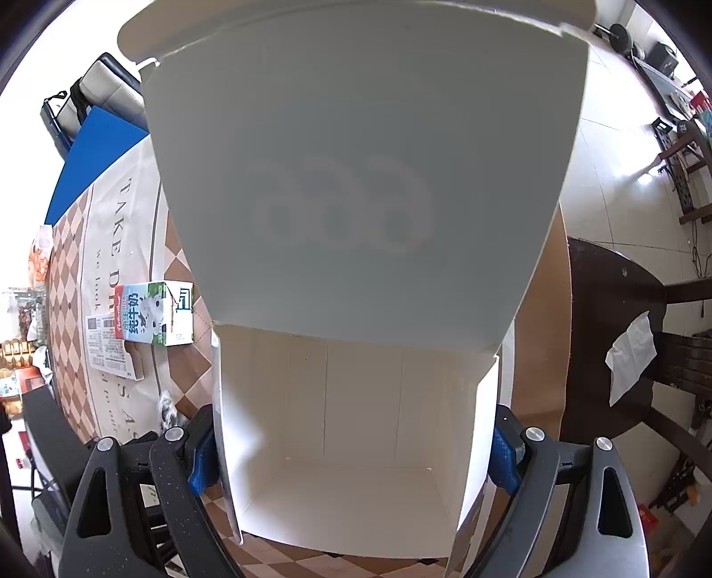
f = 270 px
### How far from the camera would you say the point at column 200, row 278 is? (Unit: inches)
2.6 inches.

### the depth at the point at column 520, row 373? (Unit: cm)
13.3 centimetres.

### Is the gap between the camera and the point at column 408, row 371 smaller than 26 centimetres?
Yes.

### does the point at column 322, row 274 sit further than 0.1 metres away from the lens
No.

